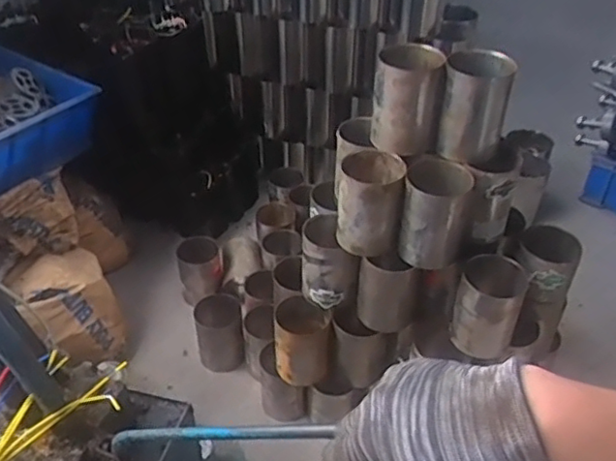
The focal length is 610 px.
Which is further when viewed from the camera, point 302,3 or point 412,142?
point 302,3

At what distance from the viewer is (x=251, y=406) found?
1.166 meters

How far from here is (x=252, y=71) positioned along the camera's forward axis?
1.534 meters

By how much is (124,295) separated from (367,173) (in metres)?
0.710

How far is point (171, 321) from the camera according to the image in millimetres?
1298

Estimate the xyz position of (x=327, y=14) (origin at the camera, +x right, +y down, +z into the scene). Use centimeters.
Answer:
(4.5, -49.4, 138.7)

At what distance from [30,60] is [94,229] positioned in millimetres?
413

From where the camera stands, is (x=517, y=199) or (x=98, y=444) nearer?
(x=98, y=444)

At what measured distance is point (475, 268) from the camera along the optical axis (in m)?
0.899

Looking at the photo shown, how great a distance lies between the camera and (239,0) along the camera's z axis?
144.7 centimetres

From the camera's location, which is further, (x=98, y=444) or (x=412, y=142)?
(x=412, y=142)

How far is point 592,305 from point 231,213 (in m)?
0.870

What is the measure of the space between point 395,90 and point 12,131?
68.2 centimetres

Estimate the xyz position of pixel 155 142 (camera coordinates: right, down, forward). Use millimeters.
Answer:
(-349, -201, 1390)

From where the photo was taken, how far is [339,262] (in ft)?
3.040

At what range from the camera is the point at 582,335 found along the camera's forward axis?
1.190 metres

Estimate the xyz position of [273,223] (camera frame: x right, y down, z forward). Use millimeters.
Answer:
(-80, -17, 1418)

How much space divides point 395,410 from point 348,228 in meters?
0.500

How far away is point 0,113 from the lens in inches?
44.77

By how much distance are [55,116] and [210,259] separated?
414mm

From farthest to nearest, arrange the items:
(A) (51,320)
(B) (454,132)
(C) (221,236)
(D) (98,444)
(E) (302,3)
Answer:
1. (C) (221,236)
2. (E) (302,3)
3. (A) (51,320)
4. (B) (454,132)
5. (D) (98,444)

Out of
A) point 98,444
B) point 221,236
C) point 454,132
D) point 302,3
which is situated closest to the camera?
point 98,444

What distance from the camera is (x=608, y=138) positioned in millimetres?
1525
